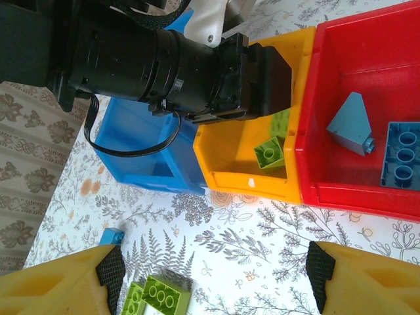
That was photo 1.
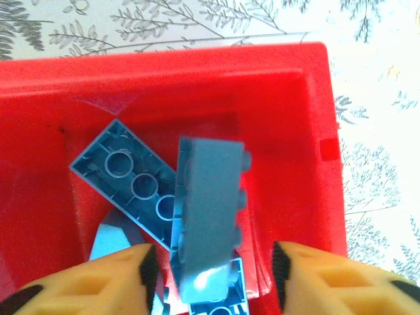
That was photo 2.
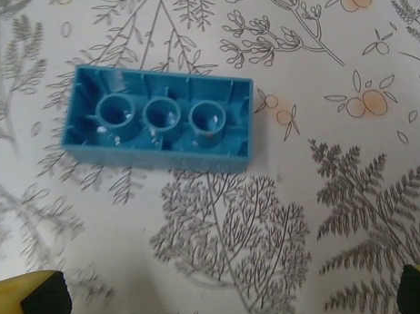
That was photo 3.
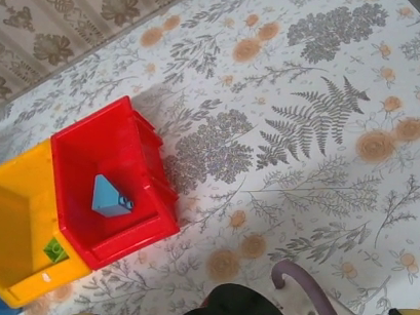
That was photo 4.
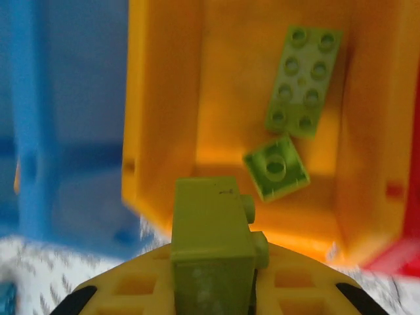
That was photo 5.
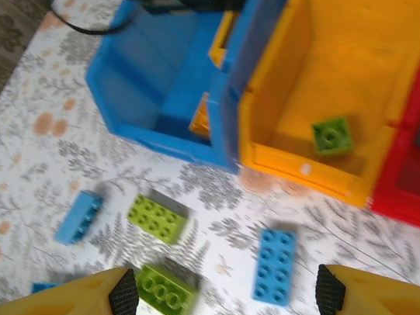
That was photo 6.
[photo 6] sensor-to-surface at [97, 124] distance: 434mm.
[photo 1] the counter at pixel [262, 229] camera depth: 300mm.
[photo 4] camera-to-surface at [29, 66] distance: 748mm.
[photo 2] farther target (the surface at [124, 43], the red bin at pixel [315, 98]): The surface at [124, 43].
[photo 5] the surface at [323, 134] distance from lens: 169mm.
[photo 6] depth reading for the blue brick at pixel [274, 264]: 264mm.
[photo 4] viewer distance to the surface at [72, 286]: 517mm.
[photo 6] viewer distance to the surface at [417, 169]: 256mm.
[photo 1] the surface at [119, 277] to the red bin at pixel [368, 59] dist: 311mm.
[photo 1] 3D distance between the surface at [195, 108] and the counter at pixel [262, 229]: 169mm.
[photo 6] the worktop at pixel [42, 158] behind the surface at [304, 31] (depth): 155mm.
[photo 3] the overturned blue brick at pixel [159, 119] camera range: 134mm.
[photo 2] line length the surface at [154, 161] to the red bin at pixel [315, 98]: 84mm.
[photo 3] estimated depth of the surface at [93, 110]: 137mm.
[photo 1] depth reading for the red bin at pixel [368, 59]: 274mm.
